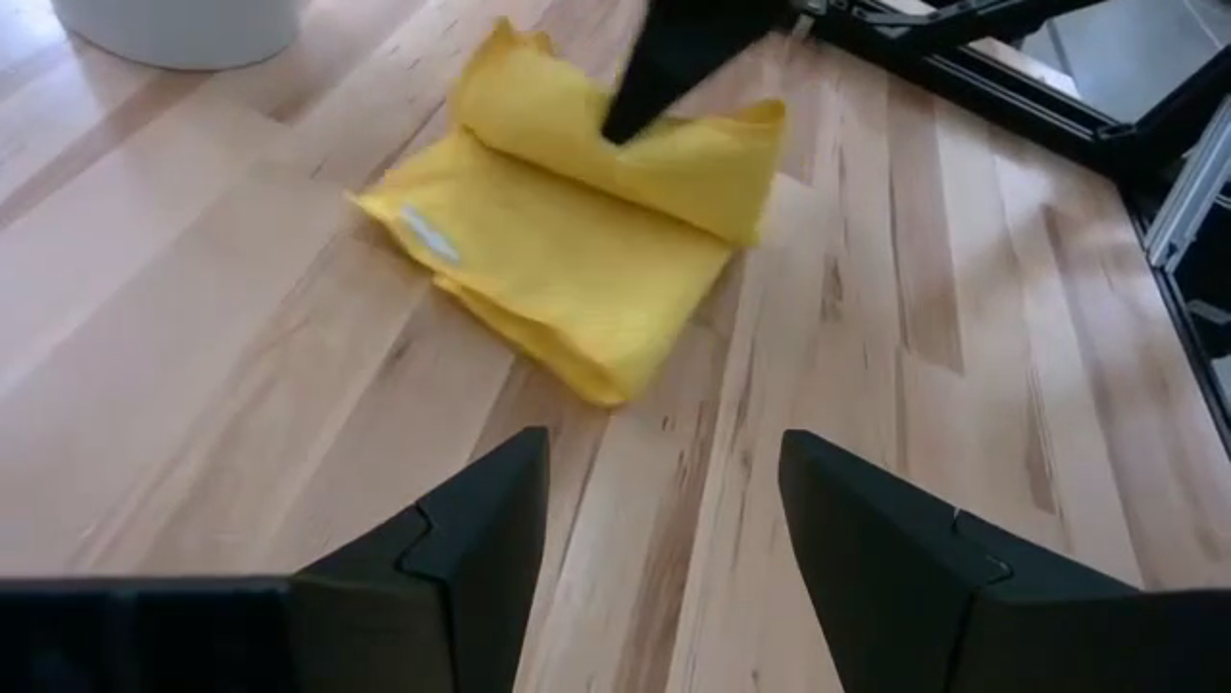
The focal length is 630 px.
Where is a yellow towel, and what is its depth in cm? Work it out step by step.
Pixel: (574, 231)
Opposite edges: (460, 79), (716, 277)
Apparent size = √((716 - 460)² + (277 - 79)²) = 324 px
True size ≈ 15.3 cm
Depth = focal length × true size / apparent size = 630 × 15.3 / 324 = 29.8 cm
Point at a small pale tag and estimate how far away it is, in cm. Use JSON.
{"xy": [433, 239], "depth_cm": 26.6}
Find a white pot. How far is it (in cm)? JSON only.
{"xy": [185, 35], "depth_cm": 26.8}
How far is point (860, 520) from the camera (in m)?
0.077
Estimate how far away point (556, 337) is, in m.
0.254
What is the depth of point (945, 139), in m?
0.483
